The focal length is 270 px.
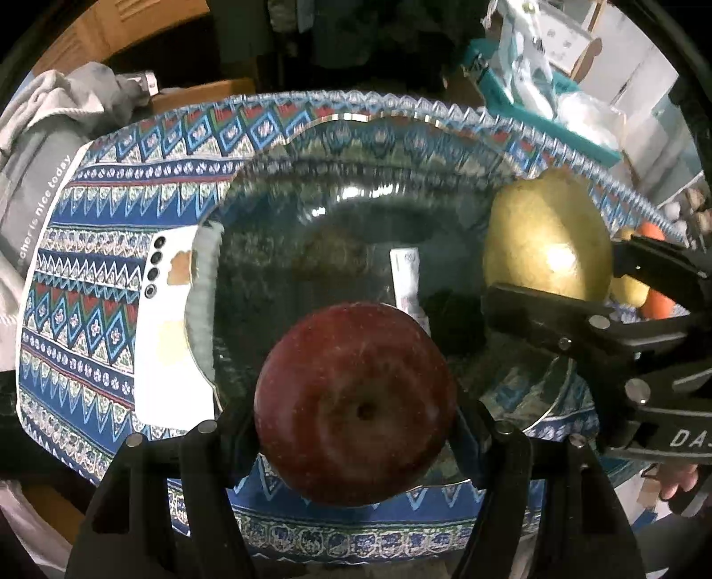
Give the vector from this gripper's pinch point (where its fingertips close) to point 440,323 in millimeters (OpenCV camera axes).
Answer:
(60, -19, 51)

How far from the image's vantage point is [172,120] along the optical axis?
202 millimetres

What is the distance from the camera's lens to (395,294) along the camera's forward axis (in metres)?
0.187

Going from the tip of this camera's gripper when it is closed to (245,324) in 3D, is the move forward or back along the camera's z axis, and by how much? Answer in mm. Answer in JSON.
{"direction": "forward", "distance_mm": 46}

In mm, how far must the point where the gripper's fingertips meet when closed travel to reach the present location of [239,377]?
81

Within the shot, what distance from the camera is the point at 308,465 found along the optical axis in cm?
6.2

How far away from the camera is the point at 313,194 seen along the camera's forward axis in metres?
0.205

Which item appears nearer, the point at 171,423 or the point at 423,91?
the point at 171,423

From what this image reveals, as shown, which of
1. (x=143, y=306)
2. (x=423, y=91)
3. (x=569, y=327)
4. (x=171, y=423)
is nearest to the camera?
(x=569, y=327)

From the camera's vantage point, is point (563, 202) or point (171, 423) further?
point (171, 423)

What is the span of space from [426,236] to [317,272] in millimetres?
86

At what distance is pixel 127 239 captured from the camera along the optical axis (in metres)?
0.189

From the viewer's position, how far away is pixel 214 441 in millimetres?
65

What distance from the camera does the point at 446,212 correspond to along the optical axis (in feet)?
0.633

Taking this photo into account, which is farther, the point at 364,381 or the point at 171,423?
the point at 171,423

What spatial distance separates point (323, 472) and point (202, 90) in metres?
0.774

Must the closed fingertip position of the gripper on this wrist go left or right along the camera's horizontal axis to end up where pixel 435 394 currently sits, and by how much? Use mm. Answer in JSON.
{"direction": "right", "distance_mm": 24}

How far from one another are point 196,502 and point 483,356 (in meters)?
0.182

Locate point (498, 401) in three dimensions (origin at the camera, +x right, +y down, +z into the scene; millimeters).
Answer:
(101, 71, 163)

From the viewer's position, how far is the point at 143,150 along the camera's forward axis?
0.197 metres

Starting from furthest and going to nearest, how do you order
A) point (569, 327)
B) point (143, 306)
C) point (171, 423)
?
point (143, 306) > point (171, 423) > point (569, 327)

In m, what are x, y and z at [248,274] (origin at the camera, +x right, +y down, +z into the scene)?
(-0.077, -0.019, 0.188)

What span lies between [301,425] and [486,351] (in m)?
0.153

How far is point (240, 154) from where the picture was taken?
209mm

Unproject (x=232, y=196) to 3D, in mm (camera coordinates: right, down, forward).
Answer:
(-84, -71, 165)

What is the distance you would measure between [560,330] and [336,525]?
0.168 metres
